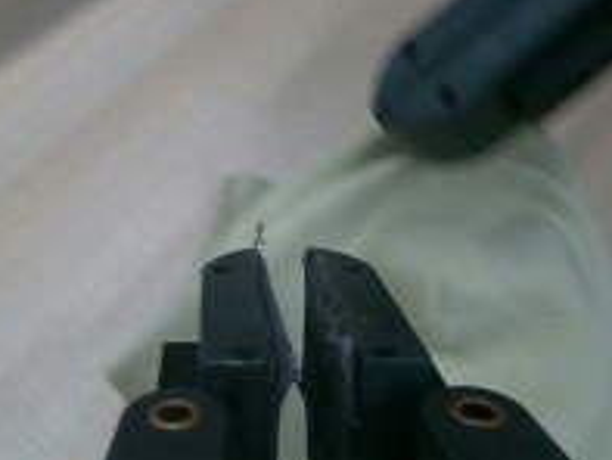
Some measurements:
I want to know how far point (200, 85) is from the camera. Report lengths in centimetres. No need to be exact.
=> Approximately 18 centimetres.
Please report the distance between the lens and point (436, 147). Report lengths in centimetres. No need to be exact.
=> The depth is 12 centimetres.
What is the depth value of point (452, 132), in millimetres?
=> It's roughly 112 millimetres from the lens.
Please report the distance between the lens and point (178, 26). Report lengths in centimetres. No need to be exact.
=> Close to 19 centimetres.
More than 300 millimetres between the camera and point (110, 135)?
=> nope
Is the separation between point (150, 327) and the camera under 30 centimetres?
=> yep
